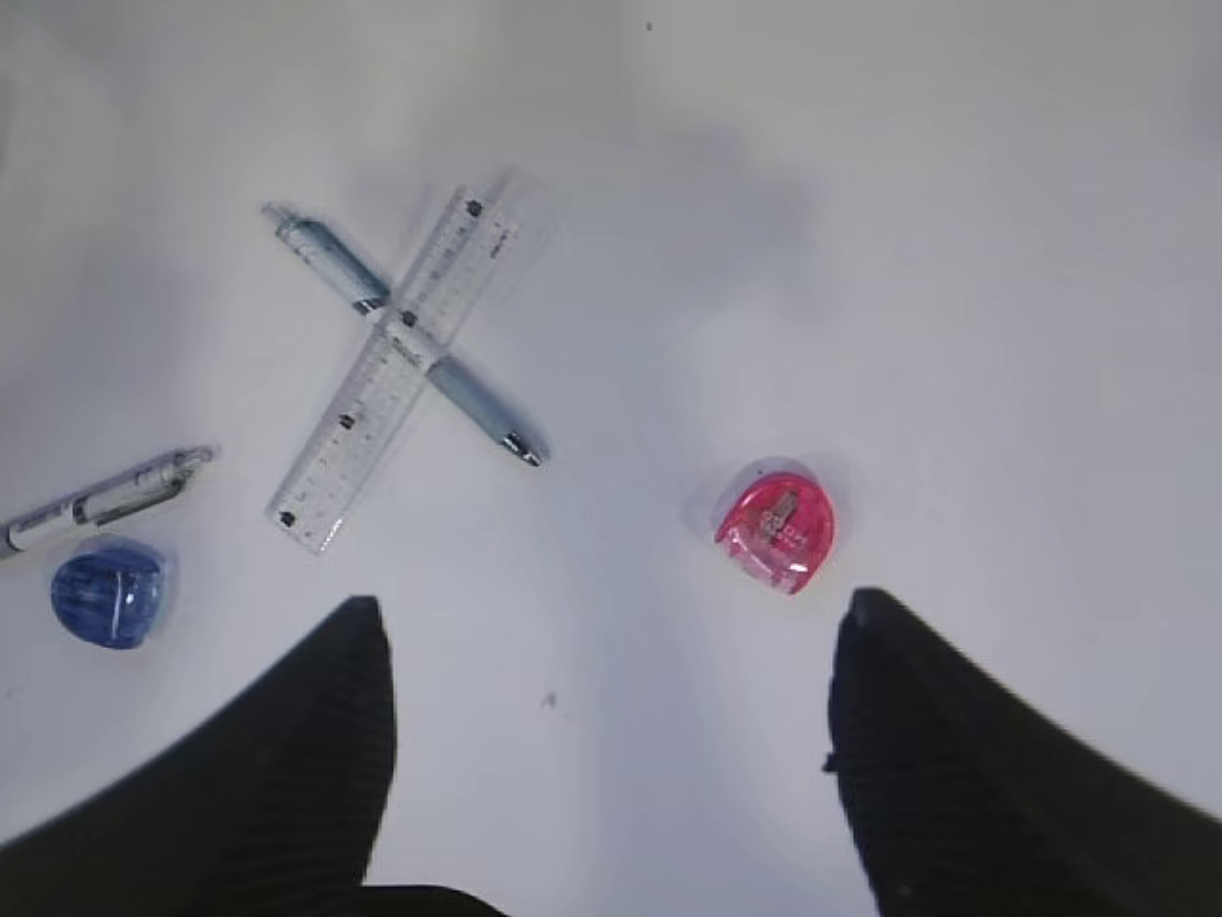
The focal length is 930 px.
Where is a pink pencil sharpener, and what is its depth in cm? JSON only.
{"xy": [776, 526], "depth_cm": 33.7}
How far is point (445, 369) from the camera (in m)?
0.363
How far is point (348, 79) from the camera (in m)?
0.373
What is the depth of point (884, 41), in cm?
33.8
